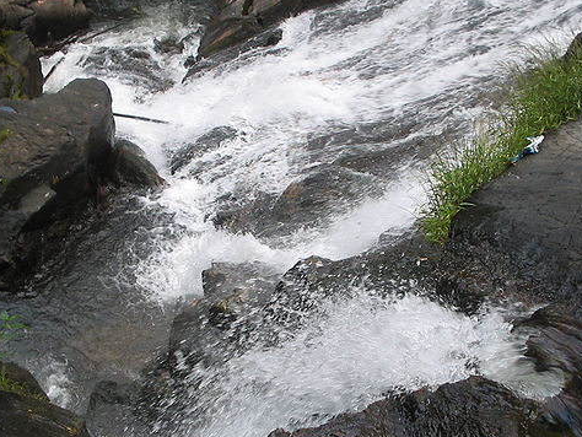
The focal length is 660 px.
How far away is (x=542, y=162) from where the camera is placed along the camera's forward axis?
577 cm

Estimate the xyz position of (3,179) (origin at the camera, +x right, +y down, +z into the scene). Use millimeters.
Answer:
(-3197, -429, 7367)

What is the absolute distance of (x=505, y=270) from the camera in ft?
16.7

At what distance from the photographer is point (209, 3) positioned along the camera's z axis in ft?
42.7

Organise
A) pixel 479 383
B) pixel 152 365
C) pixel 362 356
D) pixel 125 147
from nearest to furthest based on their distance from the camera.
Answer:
pixel 479 383 < pixel 362 356 < pixel 152 365 < pixel 125 147

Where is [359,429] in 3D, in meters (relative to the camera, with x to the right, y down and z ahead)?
(0.44, 1.36, 4.21)

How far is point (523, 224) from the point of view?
5285mm

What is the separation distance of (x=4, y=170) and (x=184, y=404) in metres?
3.76

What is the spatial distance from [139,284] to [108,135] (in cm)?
230

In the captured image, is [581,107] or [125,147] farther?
[125,147]

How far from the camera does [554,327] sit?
4.44 metres

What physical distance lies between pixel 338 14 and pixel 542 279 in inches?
286

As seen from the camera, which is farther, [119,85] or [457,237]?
[119,85]

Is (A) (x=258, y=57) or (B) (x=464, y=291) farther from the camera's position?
(A) (x=258, y=57)

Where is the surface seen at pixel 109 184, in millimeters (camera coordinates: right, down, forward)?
(-2301, -428, 8406)

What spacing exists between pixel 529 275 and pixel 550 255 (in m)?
0.22

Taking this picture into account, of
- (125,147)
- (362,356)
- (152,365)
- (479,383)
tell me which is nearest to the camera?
(479,383)

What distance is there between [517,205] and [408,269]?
105 cm

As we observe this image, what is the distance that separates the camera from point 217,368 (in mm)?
5530

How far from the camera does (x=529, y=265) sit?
16.5 feet

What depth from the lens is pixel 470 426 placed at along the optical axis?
3.98 m

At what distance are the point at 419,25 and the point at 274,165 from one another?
355 cm

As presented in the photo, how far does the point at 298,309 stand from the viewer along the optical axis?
560 centimetres
